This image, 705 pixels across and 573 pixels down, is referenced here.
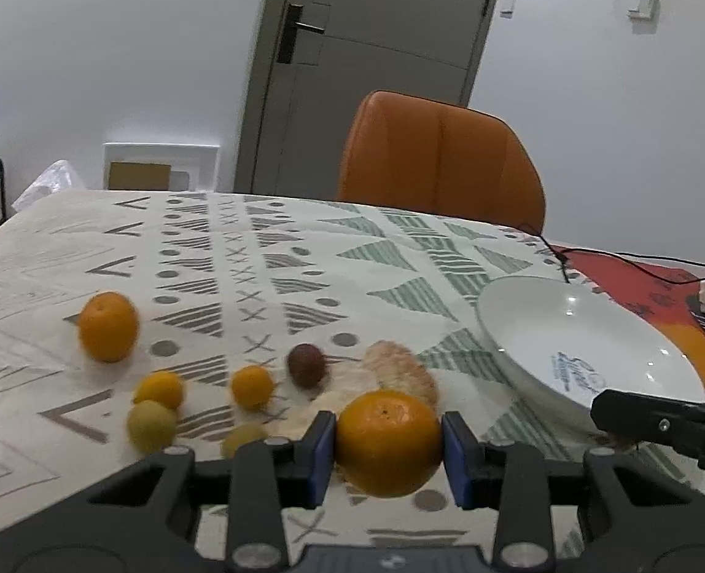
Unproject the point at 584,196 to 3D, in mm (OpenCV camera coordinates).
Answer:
(661, -269, 1179)

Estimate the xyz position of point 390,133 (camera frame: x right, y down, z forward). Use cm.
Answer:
(6.8, -28.6, 82.0)

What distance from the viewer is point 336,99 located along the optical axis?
1.67 meters

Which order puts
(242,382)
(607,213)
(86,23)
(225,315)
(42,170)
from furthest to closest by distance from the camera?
(42,170) > (86,23) > (607,213) > (225,315) > (242,382)

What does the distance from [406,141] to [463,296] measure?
0.51 metres

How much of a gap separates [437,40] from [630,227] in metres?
1.11

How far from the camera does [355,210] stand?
589 millimetres

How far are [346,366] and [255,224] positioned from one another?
0.25 meters

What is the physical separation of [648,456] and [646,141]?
3.275ft

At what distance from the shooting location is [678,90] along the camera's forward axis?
2.699ft

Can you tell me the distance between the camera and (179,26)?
1.39 m

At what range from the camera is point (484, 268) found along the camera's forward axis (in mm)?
493

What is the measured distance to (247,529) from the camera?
6.5 cm

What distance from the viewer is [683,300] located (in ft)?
1.98

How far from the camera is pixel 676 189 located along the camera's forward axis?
86.1cm

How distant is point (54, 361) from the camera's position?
238mm

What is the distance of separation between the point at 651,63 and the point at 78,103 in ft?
6.17

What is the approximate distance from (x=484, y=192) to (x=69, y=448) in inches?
35.60

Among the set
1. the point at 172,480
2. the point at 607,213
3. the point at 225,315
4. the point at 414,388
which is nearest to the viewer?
the point at 172,480

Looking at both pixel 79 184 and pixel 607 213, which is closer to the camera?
pixel 607 213

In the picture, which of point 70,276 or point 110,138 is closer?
point 70,276

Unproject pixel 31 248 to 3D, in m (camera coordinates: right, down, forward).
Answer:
(-0.308, -0.041, 0.356)

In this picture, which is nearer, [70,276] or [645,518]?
[645,518]
